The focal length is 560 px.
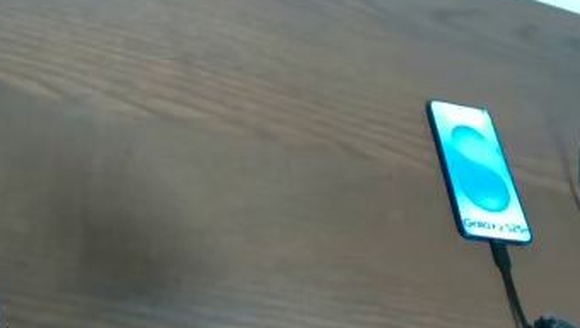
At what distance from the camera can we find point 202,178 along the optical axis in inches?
17.07

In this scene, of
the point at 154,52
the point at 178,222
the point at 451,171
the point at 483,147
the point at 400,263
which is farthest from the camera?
the point at 483,147

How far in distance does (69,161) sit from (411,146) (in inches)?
12.39

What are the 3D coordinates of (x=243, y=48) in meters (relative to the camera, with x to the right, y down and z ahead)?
(-0.046, -0.112, 0.535)

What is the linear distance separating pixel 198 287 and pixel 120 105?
0.17 m

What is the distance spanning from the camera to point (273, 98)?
51.2cm

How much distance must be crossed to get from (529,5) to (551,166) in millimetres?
305

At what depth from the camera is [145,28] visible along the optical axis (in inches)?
19.78

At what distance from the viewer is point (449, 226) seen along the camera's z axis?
1.646 feet

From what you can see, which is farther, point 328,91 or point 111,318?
point 328,91

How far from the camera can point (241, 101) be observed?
1.624 ft

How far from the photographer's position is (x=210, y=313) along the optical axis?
1.234 feet

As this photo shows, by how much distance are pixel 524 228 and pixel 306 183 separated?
0.705 ft

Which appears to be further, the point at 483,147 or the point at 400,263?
the point at 483,147

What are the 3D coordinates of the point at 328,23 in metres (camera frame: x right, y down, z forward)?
(0.041, -0.154, 0.607)

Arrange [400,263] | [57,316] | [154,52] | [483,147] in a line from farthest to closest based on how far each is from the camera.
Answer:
[483,147], [154,52], [400,263], [57,316]

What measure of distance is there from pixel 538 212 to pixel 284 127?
26.8 cm

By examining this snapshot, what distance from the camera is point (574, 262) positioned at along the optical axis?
53.3 centimetres

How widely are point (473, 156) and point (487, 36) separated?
9.03 inches

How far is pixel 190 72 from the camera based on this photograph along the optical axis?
49.2 cm

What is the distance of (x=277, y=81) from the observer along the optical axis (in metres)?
0.53

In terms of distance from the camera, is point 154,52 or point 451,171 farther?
point 451,171

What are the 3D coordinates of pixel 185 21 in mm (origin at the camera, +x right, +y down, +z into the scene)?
(-102, -137, 526)
